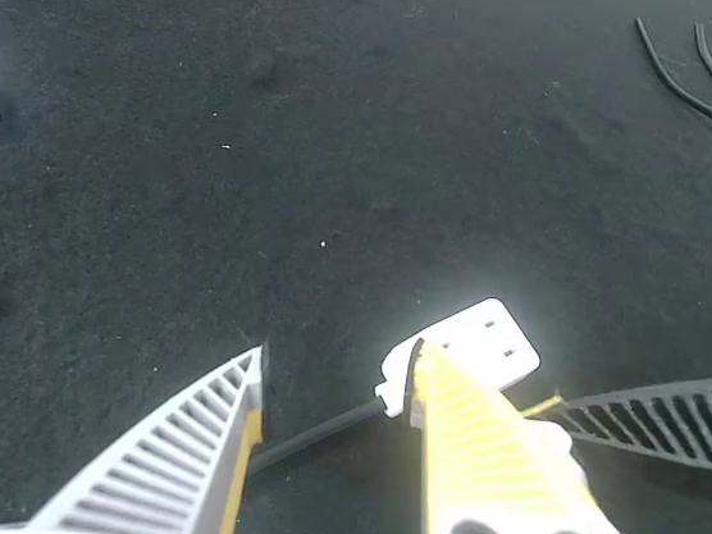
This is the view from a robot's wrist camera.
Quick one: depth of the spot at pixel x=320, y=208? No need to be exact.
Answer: 0.25 m
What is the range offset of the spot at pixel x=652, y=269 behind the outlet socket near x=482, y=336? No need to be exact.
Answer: 0.06 m
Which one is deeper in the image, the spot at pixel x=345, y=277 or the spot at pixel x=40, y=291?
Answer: the spot at pixel x=345, y=277
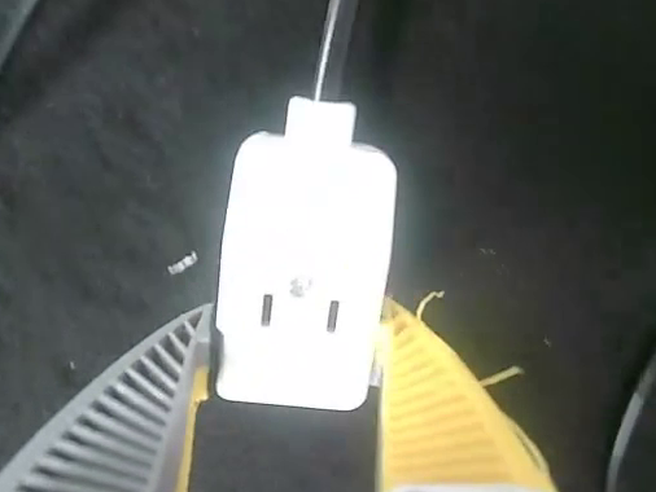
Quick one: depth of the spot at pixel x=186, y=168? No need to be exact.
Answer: 0.12 m
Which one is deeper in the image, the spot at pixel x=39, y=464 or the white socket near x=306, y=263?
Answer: the white socket near x=306, y=263
